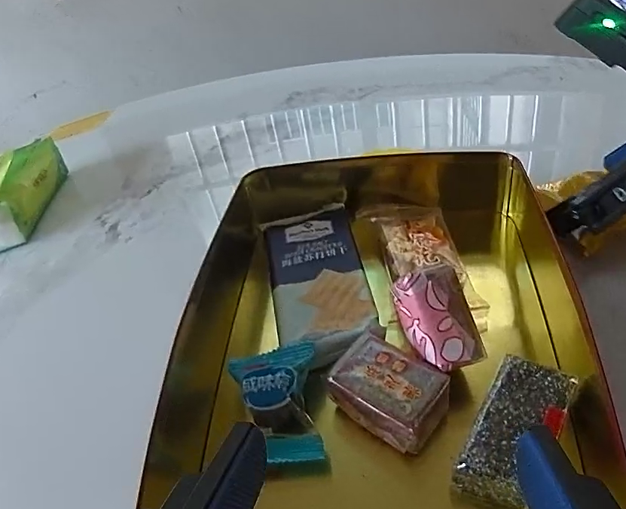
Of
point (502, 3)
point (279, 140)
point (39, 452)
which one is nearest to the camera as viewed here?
point (39, 452)

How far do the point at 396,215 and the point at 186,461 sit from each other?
0.188 m

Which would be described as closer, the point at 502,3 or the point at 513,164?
the point at 513,164

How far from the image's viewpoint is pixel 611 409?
0.132 m

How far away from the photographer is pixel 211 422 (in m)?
0.213

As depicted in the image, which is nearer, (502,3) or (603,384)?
(603,384)

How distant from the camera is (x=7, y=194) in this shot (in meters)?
0.394

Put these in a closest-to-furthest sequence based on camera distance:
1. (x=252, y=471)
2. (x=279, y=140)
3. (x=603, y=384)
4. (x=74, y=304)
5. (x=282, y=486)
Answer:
(x=252, y=471)
(x=603, y=384)
(x=282, y=486)
(x=74, y=304)
(x=279, y=140)

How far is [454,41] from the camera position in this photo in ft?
3.506

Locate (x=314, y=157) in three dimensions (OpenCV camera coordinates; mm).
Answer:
(0, -85, 402)

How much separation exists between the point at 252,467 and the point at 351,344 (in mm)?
122

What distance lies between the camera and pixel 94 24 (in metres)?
1.045

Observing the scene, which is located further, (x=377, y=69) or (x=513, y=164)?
(x=377, y=69)

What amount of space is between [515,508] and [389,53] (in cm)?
113.7

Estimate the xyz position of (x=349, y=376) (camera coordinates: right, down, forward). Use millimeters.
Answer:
(16, 53, 197)

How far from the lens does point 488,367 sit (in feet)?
0.703

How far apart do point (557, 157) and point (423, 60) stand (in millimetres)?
284

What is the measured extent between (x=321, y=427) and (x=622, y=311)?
180 mm

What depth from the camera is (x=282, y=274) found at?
0.859 ft

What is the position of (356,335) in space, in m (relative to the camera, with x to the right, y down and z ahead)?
(0.021, 0.039, 0.220)

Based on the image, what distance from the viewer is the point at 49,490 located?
8.03 inches

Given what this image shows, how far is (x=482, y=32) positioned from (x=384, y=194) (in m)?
0.993

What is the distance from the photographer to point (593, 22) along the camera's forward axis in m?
0.171
